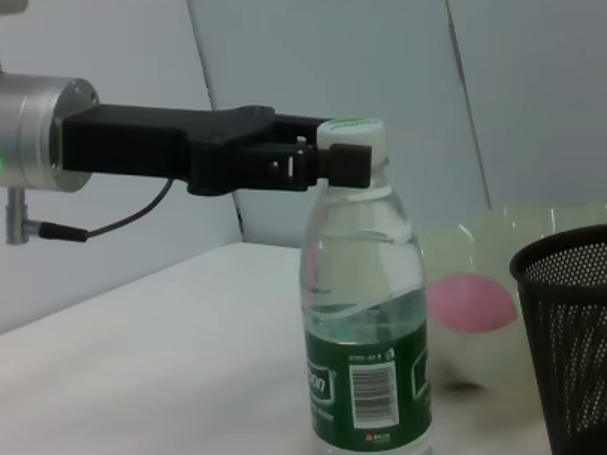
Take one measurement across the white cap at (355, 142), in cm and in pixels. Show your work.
Actual size: about 3.3 cm
Edges: (317, 142), (386, 142)
Size in pixels = 386 - 317 = 69 px
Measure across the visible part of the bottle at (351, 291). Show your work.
Actual size: about 5.8 cm
Edges: (302, 294), (423, 288)
Size in pixels = sqrt((423 - 302)^2 + (294 - 288)^2) = 121 px
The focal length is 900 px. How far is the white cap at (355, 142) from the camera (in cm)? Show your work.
Depth = focal length * actual size / size in pixels = 900 * 3.3 / 69 = 43.0 cm
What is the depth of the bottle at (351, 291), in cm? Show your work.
Depth = focal length * actual size / size in pixels = 900 * 5.8 / 121 = 43.1 cm
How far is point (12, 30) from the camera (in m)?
0.890
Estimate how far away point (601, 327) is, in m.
0.359
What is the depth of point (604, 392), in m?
0.365
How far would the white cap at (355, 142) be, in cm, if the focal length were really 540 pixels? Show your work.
Depth = focal length * actual size / size in pixels = 540 * 3.3 / 69 = 25.8 cm
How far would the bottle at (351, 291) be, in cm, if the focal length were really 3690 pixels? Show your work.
Depth = focal length * actual size / size in pixels = 3690 * 5.8 / 121 = 176.9 cm
